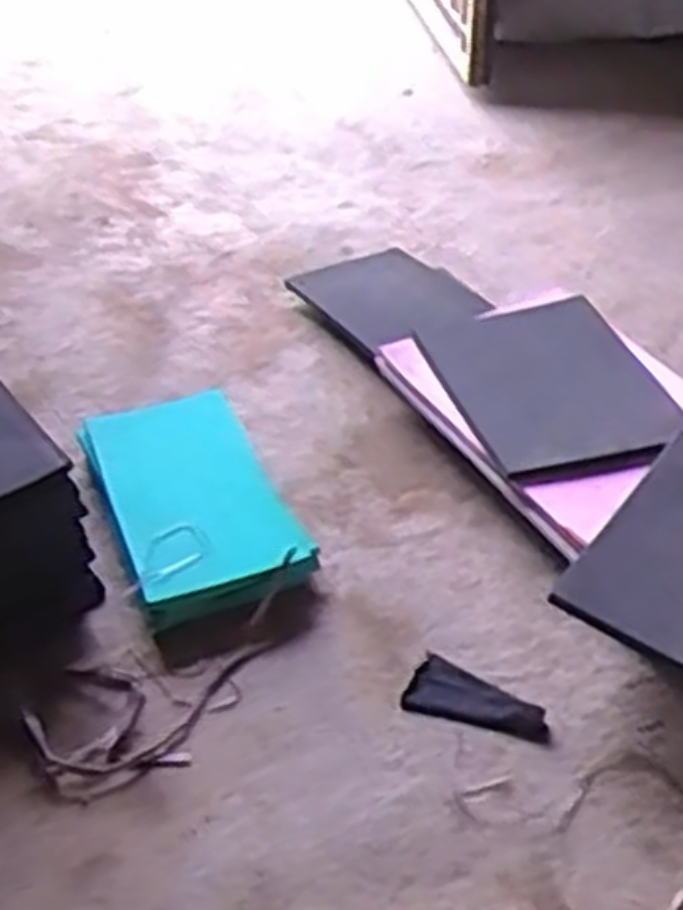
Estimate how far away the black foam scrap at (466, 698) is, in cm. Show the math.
Edges: (402, 692), (550, 729)
Actual size ≈ 13.0 cm
Apparent size = √((550 − 402)² + (729 − 692)²) = 153 px
Focal length ≈ 1160 px
Distance from the camera = focal length × actual size / apparent size = 1160 × 13.0 / 153 = 98.6 cm
